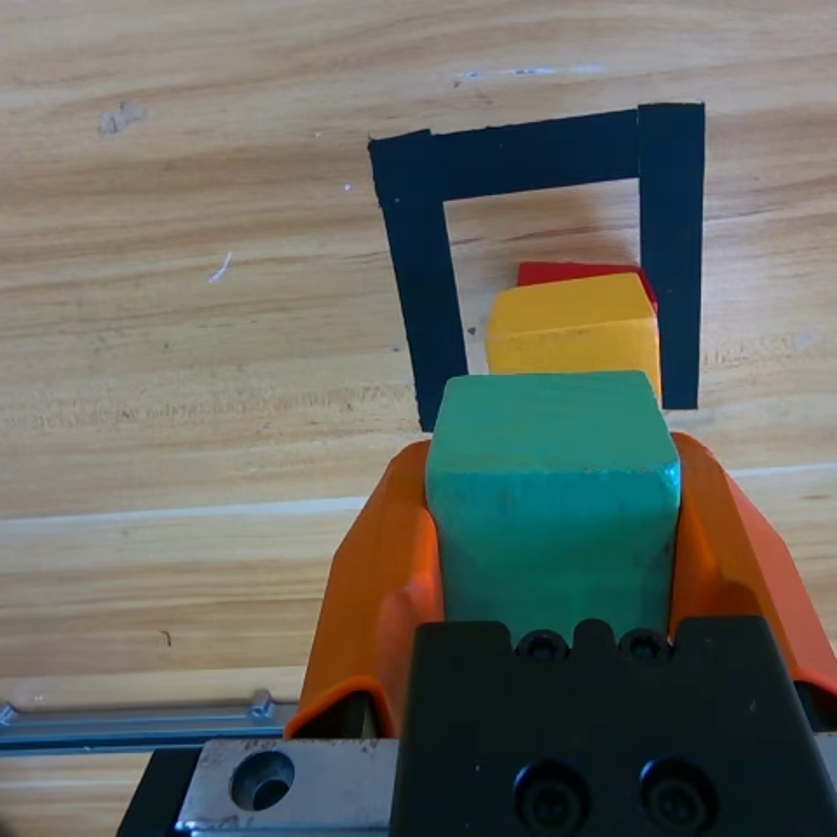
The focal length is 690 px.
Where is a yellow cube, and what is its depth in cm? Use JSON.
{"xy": [593, 323], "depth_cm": 15.4}
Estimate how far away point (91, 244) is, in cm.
23.0
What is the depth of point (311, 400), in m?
0.254
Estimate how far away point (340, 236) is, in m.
0.225
